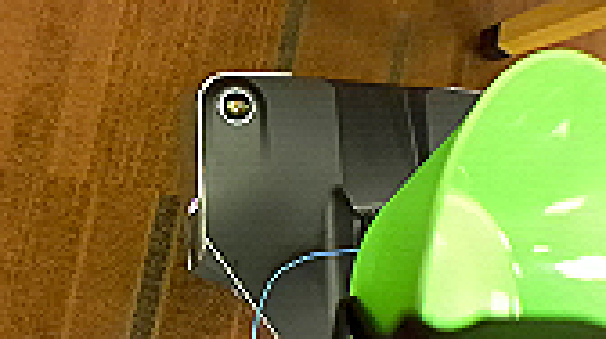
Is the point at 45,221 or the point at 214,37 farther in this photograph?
the point at 214,37

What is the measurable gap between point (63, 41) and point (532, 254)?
823 mm

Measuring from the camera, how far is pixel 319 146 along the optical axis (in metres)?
0.523

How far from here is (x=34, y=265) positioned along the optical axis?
2.104 ft

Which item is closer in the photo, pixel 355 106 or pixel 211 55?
pixel 355 106

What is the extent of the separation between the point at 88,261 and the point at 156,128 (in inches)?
12.10

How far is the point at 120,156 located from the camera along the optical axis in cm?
68.5

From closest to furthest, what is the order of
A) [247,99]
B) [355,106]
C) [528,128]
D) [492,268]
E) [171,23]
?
1. [528,128]
2. [492,268]
3. [247,99]
4. [355,106]
5. [171,23]

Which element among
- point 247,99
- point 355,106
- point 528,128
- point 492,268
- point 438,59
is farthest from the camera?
point 438,59

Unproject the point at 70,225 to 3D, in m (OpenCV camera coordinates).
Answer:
(-0.468, 0.113, 0.659)

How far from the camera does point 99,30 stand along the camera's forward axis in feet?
2.197

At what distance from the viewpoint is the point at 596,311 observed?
0.166 metres

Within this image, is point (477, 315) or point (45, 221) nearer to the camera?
point (477, 315)

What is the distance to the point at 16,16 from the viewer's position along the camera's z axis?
2.055 ft

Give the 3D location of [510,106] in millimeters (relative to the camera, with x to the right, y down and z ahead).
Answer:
(93, -28, 147)

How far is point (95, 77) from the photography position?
66.9cm

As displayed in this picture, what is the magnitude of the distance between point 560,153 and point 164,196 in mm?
701

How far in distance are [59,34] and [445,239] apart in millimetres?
793

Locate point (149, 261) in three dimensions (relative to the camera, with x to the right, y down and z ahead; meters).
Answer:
(-0.330, 0.199, 0.707)

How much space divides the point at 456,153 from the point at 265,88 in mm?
422

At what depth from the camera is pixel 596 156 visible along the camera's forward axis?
16.3cm

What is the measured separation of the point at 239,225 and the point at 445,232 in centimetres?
33.9

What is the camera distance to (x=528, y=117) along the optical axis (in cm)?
15.4
